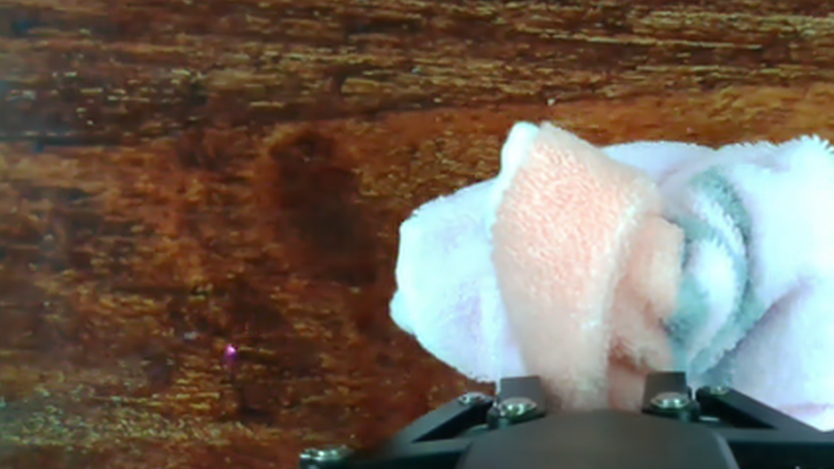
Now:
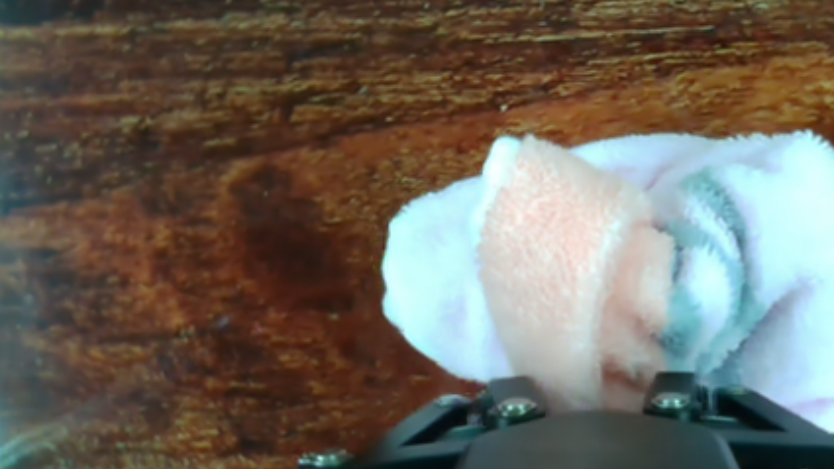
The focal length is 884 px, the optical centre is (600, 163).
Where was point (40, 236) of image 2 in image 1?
[71, 177]
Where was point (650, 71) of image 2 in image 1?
[696, 82]
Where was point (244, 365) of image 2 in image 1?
[257, 330]
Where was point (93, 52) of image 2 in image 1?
[155, 2]
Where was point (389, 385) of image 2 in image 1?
[401, 365]
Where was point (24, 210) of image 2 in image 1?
[58, 150]
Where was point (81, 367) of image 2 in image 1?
[89, 314]
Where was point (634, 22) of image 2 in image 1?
[686, 34]
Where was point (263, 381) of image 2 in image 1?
[274, 348]
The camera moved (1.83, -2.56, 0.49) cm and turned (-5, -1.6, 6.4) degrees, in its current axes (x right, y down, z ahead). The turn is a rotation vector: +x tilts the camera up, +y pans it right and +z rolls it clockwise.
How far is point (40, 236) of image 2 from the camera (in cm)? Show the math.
Same point in image 1: (71, 177)
Lens distortion: small
Corrected for the turn = (71, 177) rotated by (5, 1.6, -6.4) degrees = (105, 157)
Shift in y = 157 - 236 = -79 px
Pixels from centre = 157 - 163 = -6 px
Depth = (focal length · move down - pixels from centre · move ahead) / shift = (884 · (-2.56) - (-6) · 0.49) / (-79) = (-2263.04 - (-2.94)) / (-79) = -2260.1 / (-79) = 28.6 cm
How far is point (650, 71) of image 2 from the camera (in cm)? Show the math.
Same point in image 1: (696, 82)
Lens distortion: small
Corrected for the turn = (696, 82) rotated by (5, 1.6, -6.4) degrees = (708, -9)
Shift in y = -9 - 71 = -80 px
Pixels from centre = -9 - 163 = -172 px
Depth = (focal length · move down - pixels from centre · move ahead) / shift = (884 · (-2.56) - (-172) · 0.49) / (-80) = (-2263.04 - (-84.28)) / (-80) = -2178.76 / (-80) = 27.2 cm
